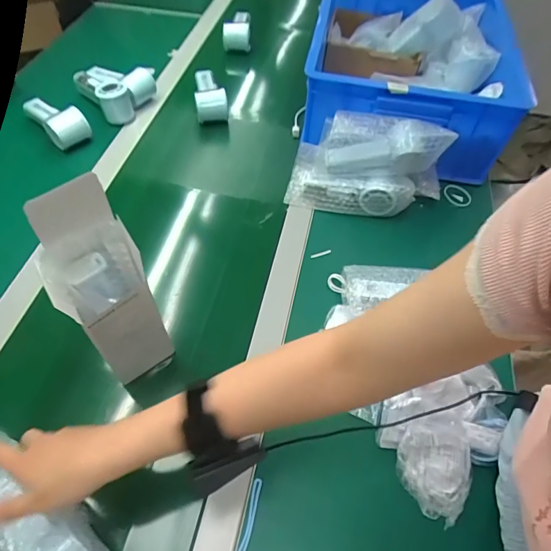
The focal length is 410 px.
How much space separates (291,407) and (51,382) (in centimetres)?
45.6

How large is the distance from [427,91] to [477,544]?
1.873 feet

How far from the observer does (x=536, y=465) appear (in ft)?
1.063

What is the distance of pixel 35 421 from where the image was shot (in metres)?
0.614

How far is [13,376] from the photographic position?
604 millimetres

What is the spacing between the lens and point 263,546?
0.445 meters

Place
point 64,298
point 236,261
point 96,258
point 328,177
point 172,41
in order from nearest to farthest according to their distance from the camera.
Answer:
point 64,298 → point 96,258 → point 328,177 → point 236,261 → point 172,41

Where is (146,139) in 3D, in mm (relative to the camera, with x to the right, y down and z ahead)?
(-248, -262, 796)

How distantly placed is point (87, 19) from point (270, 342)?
0.958 metres

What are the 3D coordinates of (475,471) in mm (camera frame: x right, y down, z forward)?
(223, 218, 460)

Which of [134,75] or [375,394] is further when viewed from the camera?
[134,75]

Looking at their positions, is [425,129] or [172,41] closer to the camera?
[425,129]

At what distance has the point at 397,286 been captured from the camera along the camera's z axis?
528 millimetres

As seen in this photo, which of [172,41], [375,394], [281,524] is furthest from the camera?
[172,41]

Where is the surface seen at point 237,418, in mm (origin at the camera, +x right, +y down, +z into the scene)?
(-31, 116, 336)

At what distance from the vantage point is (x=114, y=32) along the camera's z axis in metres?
1.076

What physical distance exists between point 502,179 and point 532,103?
57.77 inches

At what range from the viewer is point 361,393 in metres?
0.329

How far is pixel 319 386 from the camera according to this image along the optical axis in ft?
1.078

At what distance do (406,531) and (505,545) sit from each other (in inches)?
3.69

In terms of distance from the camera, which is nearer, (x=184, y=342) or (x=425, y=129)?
(x=425, y=129)

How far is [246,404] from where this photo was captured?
13.17 inches

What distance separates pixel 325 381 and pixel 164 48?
1.057 metres
